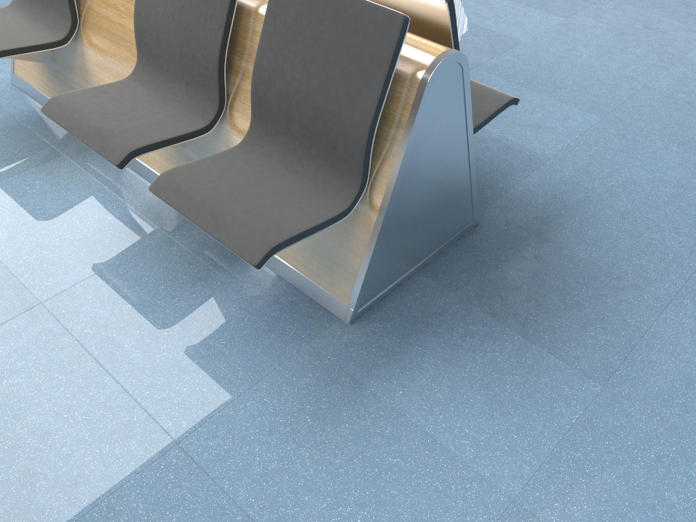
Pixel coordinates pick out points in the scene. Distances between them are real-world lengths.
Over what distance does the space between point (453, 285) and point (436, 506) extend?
2.64 feet

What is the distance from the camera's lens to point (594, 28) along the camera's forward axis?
12.8ft

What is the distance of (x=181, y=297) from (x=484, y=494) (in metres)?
1.12

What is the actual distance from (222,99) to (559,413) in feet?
4.80

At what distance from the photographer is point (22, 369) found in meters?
1.88

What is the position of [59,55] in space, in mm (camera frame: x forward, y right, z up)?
(2837, -1271, 906)

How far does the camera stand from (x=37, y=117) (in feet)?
9.62

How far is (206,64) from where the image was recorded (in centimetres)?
215

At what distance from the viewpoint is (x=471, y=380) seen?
6.25 ft

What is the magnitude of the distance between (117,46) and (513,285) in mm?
1789

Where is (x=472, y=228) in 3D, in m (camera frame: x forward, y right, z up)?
(2.44, 0.47, 0.12)

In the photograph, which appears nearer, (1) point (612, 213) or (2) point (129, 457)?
(2) point (129, 457)

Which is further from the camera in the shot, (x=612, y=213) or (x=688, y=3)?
(x=688, y=3)

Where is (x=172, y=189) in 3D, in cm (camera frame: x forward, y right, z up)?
(189, -52, 21)

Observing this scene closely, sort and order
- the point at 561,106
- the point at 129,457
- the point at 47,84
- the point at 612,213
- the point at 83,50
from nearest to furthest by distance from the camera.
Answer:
1. the point at 129,457
2. the point at 612,213
3. the point at 83,50
4. the point at 47,84
5. the point at 561,106

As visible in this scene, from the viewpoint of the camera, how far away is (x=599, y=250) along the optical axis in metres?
2.37

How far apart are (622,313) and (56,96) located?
2072 millimetres

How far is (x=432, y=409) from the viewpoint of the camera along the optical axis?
1827 millimetres

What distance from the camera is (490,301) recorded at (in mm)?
2150

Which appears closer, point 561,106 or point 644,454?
point 644,454

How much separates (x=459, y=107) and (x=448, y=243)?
0.58 metres

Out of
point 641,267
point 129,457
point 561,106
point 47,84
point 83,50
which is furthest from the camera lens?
point 561,106

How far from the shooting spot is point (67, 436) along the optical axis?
5.65 feet
